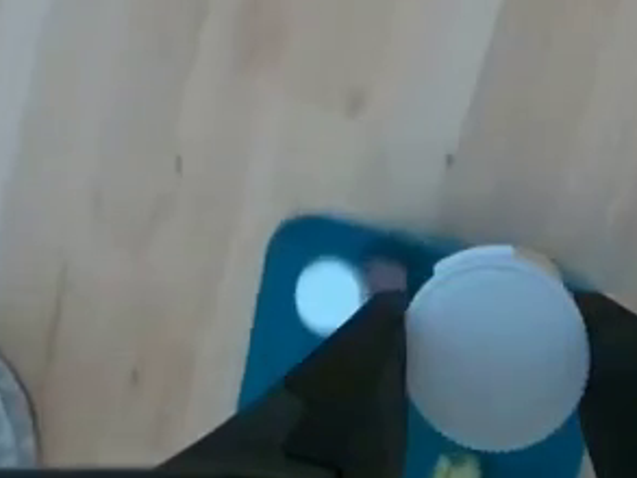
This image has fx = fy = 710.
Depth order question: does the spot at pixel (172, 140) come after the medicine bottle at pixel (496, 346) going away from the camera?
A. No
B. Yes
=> B
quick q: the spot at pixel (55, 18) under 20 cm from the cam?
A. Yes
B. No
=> B
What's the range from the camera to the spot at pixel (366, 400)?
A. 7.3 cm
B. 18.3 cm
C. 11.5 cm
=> A
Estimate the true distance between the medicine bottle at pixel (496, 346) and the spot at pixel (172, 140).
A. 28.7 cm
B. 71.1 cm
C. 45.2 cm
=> A
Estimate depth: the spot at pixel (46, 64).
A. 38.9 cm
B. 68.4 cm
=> A
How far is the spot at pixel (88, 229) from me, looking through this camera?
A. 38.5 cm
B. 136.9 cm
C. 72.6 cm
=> A
